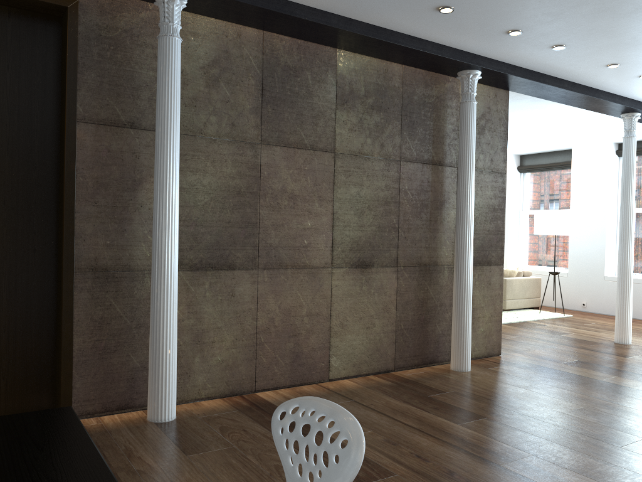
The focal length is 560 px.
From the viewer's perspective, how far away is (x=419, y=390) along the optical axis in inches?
184

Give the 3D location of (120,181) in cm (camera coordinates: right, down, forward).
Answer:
(-140, -41, 387)

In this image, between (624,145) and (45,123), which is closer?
(45,123)

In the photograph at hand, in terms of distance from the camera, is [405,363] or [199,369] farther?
[405,363]

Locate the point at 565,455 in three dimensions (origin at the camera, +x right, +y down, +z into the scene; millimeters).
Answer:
(1474, 1296, 3355)

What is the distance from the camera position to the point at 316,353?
4.80m

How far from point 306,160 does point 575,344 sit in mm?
4386

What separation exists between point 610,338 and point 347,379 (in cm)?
432

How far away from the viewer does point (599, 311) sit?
973cm

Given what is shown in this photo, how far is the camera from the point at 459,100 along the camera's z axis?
5666 mm

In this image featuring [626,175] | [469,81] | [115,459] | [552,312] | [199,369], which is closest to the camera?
[115,459]

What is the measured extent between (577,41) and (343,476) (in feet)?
15.1

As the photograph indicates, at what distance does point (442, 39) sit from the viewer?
15.8ft

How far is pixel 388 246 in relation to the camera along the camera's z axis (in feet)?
17.1

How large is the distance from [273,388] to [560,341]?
423 centimetres

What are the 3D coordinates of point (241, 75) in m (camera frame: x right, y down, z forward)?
(-0.62, -1.29, 4.34)

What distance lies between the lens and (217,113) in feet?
13.9

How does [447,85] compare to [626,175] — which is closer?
[447,85]

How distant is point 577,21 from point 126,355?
421cm

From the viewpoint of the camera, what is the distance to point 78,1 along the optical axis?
12.1 feet

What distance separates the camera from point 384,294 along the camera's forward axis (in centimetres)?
520

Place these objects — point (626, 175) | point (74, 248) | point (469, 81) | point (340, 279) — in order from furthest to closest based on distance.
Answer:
1. point (626, 175)
2. point (469, 81)
3. point (340, 279)
4. point (74, 248)

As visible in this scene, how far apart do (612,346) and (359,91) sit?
4580 millimetres
